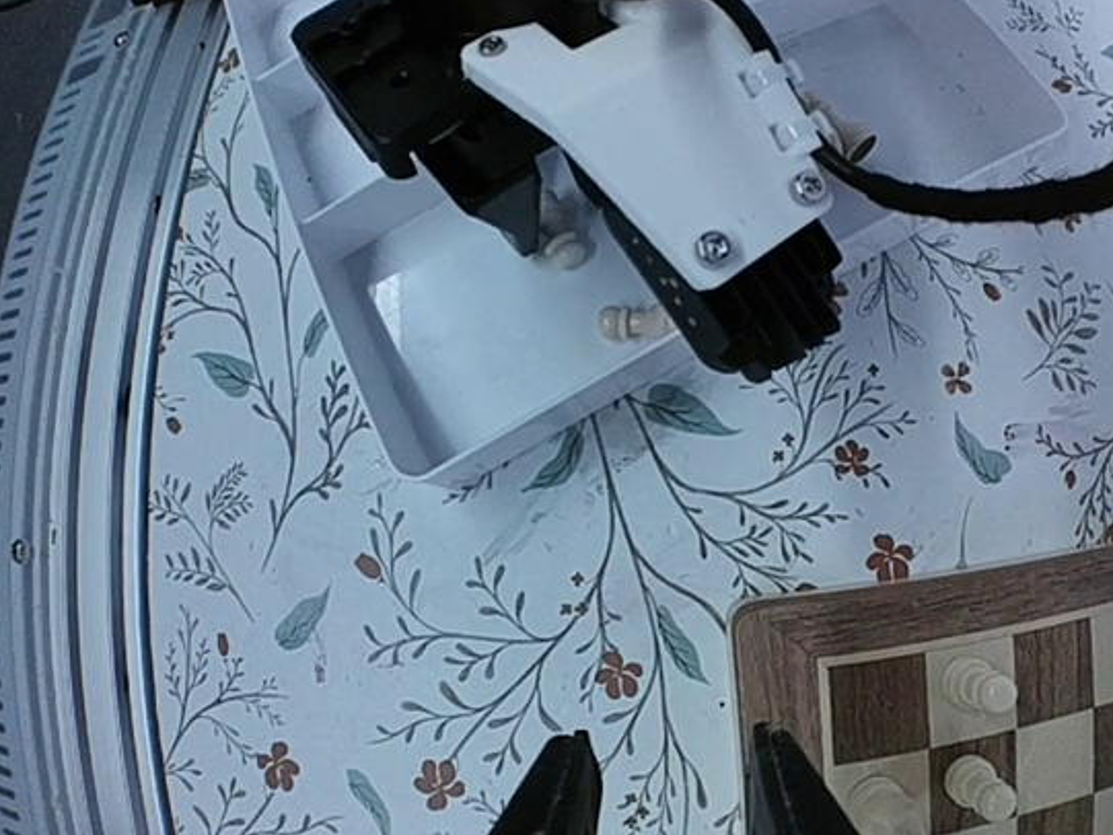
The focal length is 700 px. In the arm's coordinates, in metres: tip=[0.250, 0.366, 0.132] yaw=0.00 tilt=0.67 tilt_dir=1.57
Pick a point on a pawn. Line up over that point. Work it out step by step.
Pawn: pixel (974, 782)
Spot straight below the gripper: (667, 657)
Gap right in the picture ≈ 0.089 m
Gap up in the picture ≈ -0.041 m
Picture right, in the arm's axes = (cos(yaw), sin(yaw)) = (cos(0.00), sin(0.00)) = (1.000, 0.000)
Picture up, in the arm's axes = (-sin(yaw), cos(yaw)) = (0.000, 1.000)
Move = gap right × picture right + gap up × picture up = 0.089 × (1.000, 0.000) + (-0.041) × (0.000, 1.000) = (0.089, -0.041) m
New position = tip + move = (0.250, 0.366) + (0.089, -0.041) = (0.339, 0.325) m
Distance to move = √(0.089² + (-0.041)²) = 0.098 m
Lined up before moving (within 0.02 m)? 0.098 ≥ 0.02, so no
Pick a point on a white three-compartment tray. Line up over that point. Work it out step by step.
White three-compartment tray: pixel (476, 346)
Spot straight below the gripper: (667, 657)
Gap right in the picture ≈ -0.063 m
Gap up in the picture ≈ 0.104 m
Picture right, in the arm's axes = (cos(yaw), sin(yaw)) = (cos(0.00), sin(0.00)) = (1.000, 0.000)
Picture up, in the arm's axes = (-sin(yaw), cos(yaw)) = (0.000, 1.000)
Move = gap right × picture right + gap up × picture up = -0.063 × (1.000, 0.000) + 0.104 × (0.000, 1.000) = (-0.063, 0.104) m
New position = tip + move = (0.250, 0.366) + (-0.063, 0.104) = (0.187, 0.470) m
Distance to move = √((-0.063)² + 0.104²) = 0.122 m
Lined up before moving (within 0.02 m)? 0.122 ≥ 0.02, so no
